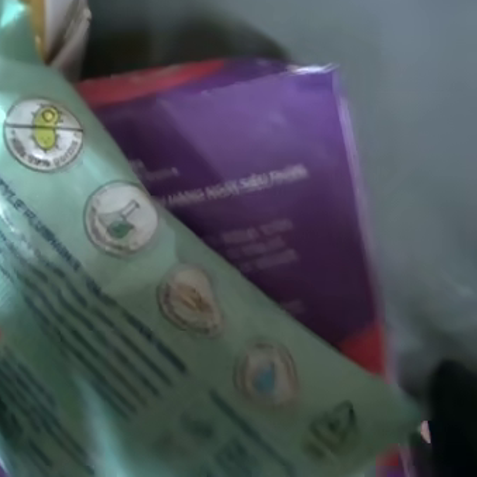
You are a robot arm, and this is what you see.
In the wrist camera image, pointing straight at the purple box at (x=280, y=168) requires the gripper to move up.
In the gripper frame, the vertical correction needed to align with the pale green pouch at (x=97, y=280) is 3cm up.
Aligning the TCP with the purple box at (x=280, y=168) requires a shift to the right.
